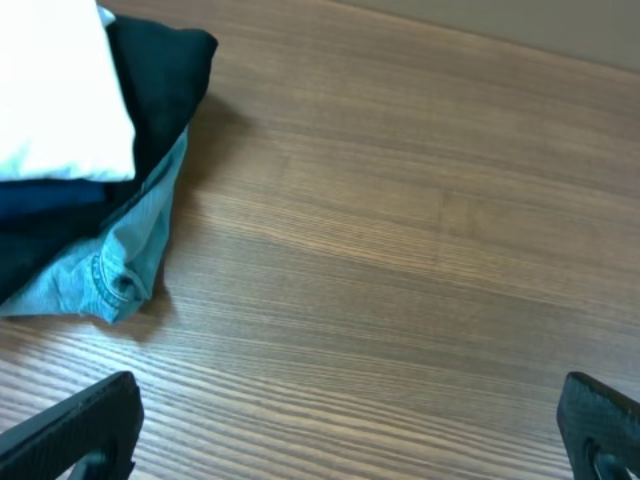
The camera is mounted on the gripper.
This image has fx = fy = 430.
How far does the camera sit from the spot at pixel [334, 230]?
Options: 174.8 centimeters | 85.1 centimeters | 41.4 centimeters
41.4 centimeters
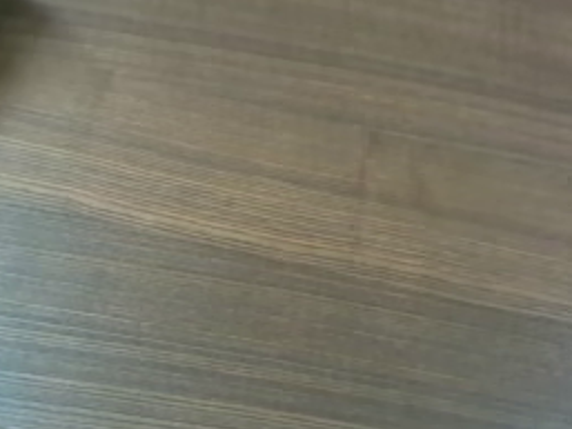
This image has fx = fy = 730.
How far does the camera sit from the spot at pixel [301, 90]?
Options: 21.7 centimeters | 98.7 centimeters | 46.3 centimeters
46.3 centimeters
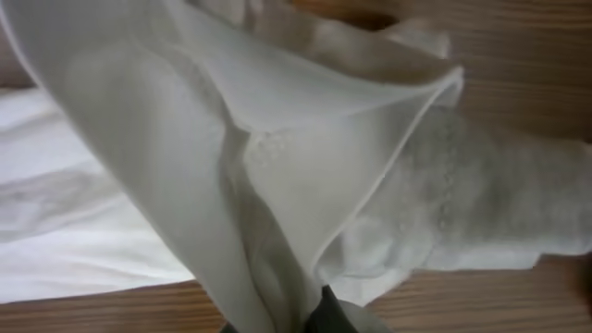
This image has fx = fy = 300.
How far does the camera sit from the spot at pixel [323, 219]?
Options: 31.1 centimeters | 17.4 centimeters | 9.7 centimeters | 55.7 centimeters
17.4 centimeters
